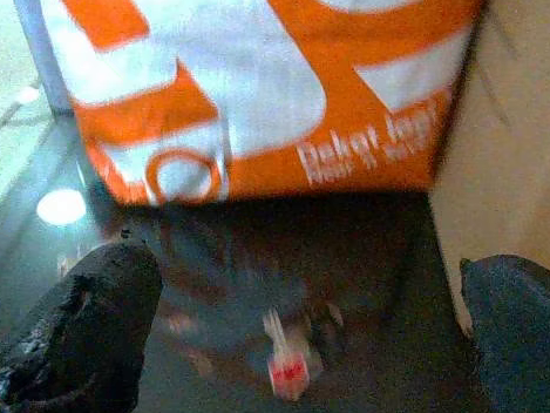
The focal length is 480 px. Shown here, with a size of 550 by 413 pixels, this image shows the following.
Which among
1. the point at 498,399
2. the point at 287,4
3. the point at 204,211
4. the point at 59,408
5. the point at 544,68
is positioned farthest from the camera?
the point at 204,211

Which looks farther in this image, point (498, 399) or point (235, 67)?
point (235, 67)

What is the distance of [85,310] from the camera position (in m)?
0.070

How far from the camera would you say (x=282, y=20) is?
26.6 cm

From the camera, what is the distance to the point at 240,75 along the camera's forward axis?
286mm

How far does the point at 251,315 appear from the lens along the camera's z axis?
303 millimetres

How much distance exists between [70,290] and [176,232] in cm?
29.3

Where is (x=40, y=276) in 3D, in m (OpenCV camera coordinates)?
(-0.172, 0.051, 0.342)

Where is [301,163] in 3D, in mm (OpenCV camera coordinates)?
(18, -29, 326)

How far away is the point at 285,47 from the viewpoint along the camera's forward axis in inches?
10.82

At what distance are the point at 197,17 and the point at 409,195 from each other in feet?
0.685

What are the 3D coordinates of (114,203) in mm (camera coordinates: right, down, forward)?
(-133, -2, 390)

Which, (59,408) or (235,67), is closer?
(59,408)

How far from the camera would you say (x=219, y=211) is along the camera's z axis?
0.374 metres

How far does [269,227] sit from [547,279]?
0.285 meters

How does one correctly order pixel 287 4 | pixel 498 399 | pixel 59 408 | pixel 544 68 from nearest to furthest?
pixel 59 408
pixel 498 399
pixel 544 68
pixel 287 4

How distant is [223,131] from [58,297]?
9.67 inches

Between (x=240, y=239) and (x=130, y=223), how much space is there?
0.091 metres

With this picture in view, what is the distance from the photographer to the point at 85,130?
334 millimetres

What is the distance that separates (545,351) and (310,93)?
0.781ft

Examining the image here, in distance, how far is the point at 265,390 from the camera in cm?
26.3

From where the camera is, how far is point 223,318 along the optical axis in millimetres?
303
